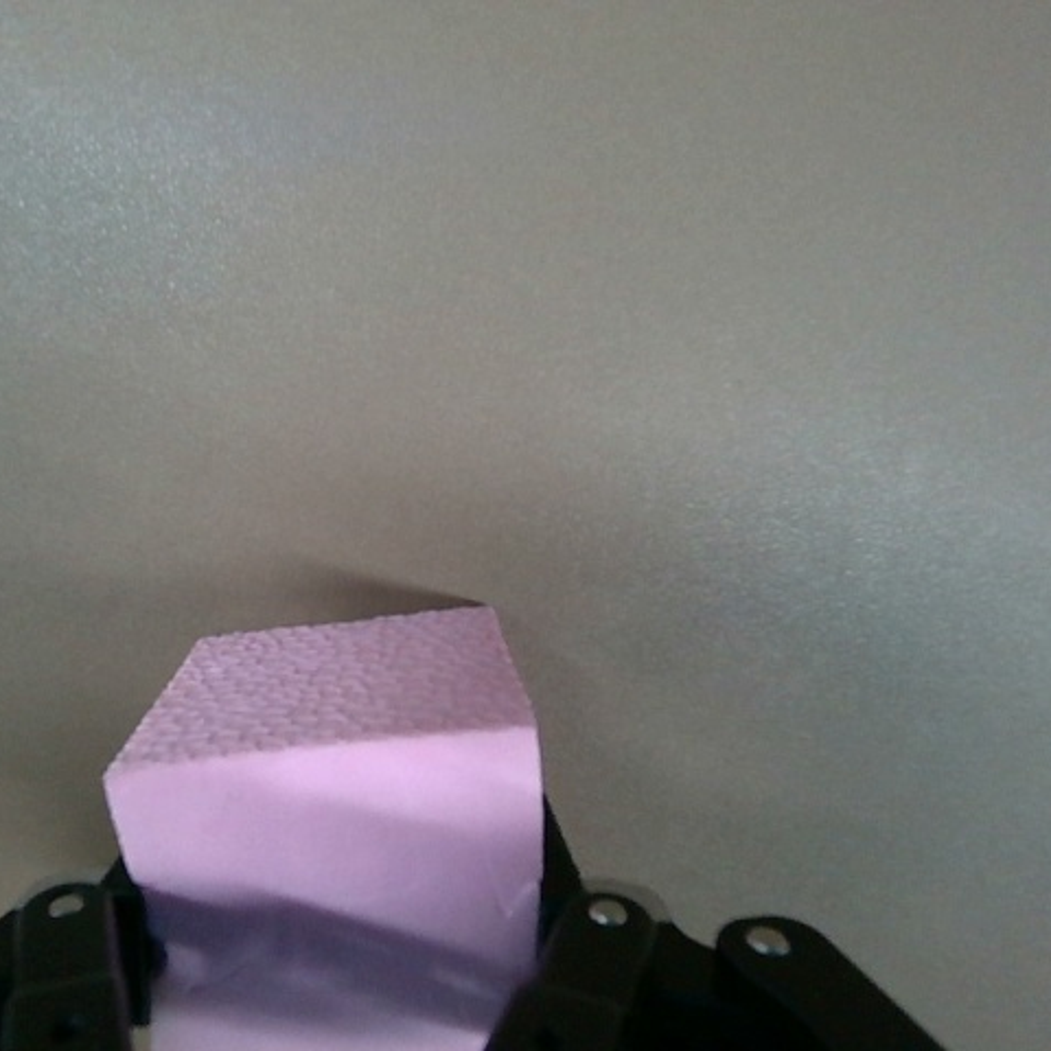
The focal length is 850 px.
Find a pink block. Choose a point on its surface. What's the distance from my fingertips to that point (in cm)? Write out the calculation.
Where the fingertips would meet: at (358, 856), depth ≈ 16.4 cm
Pink block: at (325, 793), depth ≈ 11.3 cm
Ahead = object depth - fingertip depth = 11.3 - 16.4 = -5.1 cm
Right of the fingertips ≈ -0.1 cm
Down from the fingertips ≈ -2.8 cm
Distance = √(ahead² + right² + down²) = √((-5.1)² + (-0.1)² + (-2.8)²) = 5.8 cm
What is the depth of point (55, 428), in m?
0.17
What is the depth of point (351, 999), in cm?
11.9
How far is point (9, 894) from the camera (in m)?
0.18
